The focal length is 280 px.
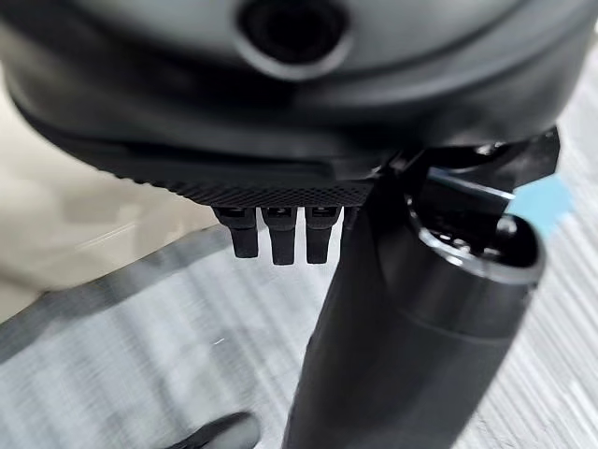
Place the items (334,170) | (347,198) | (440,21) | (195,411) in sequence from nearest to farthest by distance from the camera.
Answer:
1. (440,21)
2. (334,170)
3. (347,198)
4. (195,411)

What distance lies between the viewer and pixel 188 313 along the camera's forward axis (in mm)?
573

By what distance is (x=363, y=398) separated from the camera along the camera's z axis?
71 millimetres

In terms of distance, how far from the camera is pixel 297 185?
0.252 feet

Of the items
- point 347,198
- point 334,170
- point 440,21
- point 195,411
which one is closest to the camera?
point 440,21

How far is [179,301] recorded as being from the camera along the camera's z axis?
1.886 ft

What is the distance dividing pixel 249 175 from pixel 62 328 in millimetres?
673

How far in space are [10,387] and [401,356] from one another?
75.7cm

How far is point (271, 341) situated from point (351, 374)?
55.2 centimetres

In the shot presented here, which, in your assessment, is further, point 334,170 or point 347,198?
point 347,198

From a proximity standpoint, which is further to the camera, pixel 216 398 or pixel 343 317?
pixel 216 398

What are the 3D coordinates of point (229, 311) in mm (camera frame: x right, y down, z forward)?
(-172, 158, 585)

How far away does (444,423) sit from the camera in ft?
0.22

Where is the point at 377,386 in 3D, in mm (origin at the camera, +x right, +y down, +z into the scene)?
(16, 36, 68)

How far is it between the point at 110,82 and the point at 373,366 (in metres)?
0.08

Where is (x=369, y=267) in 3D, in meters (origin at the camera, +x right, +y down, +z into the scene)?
(0.013, 0.007, 0.065)

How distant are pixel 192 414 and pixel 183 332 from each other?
0.490 ft

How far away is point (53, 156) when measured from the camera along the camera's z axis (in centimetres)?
24.9

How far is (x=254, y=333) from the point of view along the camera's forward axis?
0.58 meters

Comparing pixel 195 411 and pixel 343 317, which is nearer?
pixel 343 317

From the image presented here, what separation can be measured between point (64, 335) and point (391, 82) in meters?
0.71

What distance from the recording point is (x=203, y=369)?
0.55m

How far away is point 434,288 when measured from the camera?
53 mm
